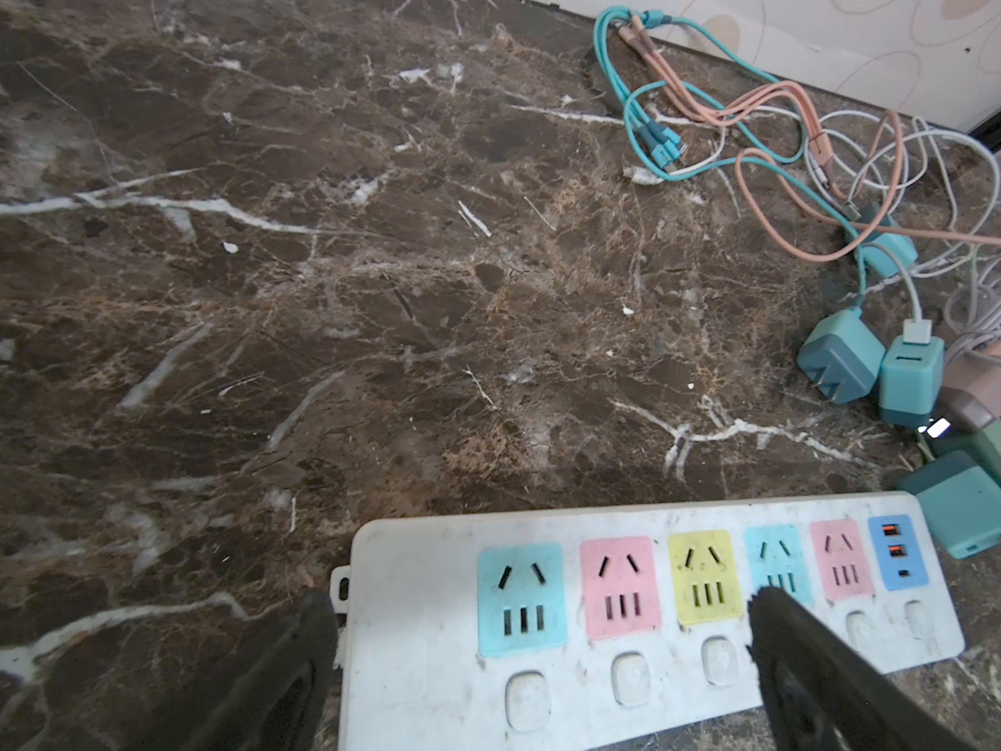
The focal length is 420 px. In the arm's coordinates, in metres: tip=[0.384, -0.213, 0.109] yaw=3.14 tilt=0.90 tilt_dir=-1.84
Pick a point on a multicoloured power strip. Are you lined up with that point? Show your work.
Multicoloured power strip: pixel (540, 629)
Going straight down, the gripper lands at: (478, 597)
Gap right in the picture ~ 0.024 m
Gap up in the picture ~ -0.011 m
Picture right, in the arm's axes = (cos(yaw), sin(yaw)) = (cos(3.14), sin(3.14)) = (-1.000, 0.002)
Picture up, in the arm's axes = (-sin(yaw), cos(yaw)) = (-0.002, -1.000)
Move = gap right * picture right + gap up * picture up = 0.024 * (-1.000, 0.002) + (-0.011) * (-0.002, -1.000) = (-0.024, 0.011) m
Target = tip + move = (0.384, -0.213) + (-0.024, 0.011) = (0.360, -0.202) m
Distance to move = sqrt((-0.024)**2 + 0.011**2) = 0.026 m
Lined up (within 0.02 m)? 0.026 >= 0.02, so no
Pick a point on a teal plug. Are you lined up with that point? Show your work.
Teal plug: pixel (911, 366)
Going straight down, the gripper lands at: (478, 597)
Gap right in the picture ~ 0.265 m
Gap up in the picture ~ 0.115 m
Picture right, in the arm's axes = (cos(yaw), sin(yaw)) = (cos(3.14), sin(3.14)) = (-1.000, 0.002)
Picture up, in the arm's axes = (-sin(yaw), cos(yaw)) = (-0.002, -1.000)
Move = gap right * picture right + gap up * picture up = 0.265 * (-1.000, 0.002) + 0.115 * (-0.002, -1.000) = (-0.265, -0.114) m
Target = tip + move = (0.384, -0.213) + (-0.265, -0.114) = (0.119, -0.327) m
Distance to move = sqrt((-0.265)**2 + (-0.114)**2) = 0.288 m
Lined up (within 0.02 m)? 0.288 >= 0.02, so no
